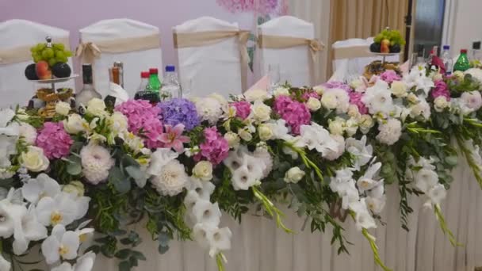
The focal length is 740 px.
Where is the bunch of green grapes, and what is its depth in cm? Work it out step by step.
Pixel: (50, 53)
Opposite edges: (30, 51), (71, 55)
Size in pixels = √((71 − 30)² + (55 − 51)²) = 41 px
Physical size ≈ 18.5 cm
Distance from the camera = focal length × physical size ÷ size in pixels = 740 × 18.5 ÷ 41 = 333.9 cm
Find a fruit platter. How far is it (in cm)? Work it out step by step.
Pixel: (51, 75)
Opposite edges: (48, 117), (50, 37)
Size in pixels = √((50 − 48)² + (117 − 37)²) = 80 px
Physical size ≈ 35.6 cm
Distance from the camera = focal length × physical size ÷ size in pixels = 740 × 35.6 ÷ 80 = 329.3 cm
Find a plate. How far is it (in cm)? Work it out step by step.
Pixel: (55, 80)
Opposite edges: (28, 80), (78, 76)
Size in pixels = √((78 − 28)² + (80 − 76)²) = 50 px
Physical size ≈ 21.9 cm
Distance from the camera = focal length × physical size ÷ size in pixels = 740 × 21.9 ÷ 50 = 324.1 cm
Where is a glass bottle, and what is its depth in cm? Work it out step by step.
Pixel: (86, 88)
Opposite edges: (81, 112), (89, 64)
Size in pixels = √((89 − 81)² + (112 − 64)²) = 49 px
Physical size ≈ 21.4 cm
Distance from the camera = focal length × physical size ÷ size in pixels = 740 × 21.4 ÷ 49 = 323.2 cm
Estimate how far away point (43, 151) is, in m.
2.769
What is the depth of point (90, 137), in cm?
279.9
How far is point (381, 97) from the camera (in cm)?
347.6
